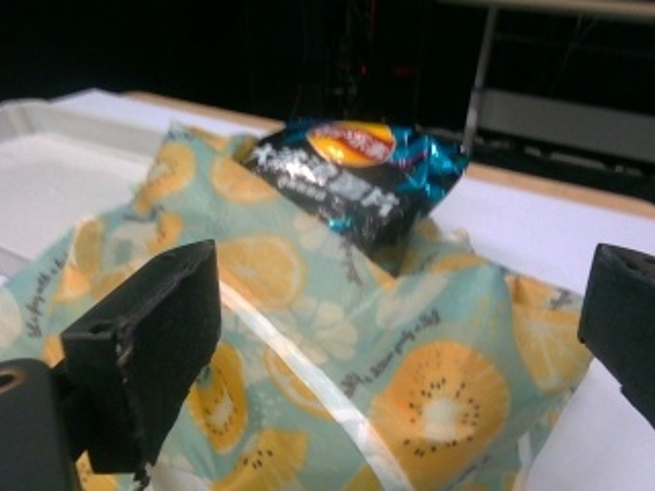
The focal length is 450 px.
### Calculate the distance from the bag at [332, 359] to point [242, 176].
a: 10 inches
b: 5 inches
b

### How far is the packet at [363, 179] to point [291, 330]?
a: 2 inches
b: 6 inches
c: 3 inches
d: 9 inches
b

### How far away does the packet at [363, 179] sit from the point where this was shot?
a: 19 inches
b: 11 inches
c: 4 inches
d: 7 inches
b

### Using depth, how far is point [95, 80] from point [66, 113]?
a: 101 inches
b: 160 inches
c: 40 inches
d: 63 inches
c

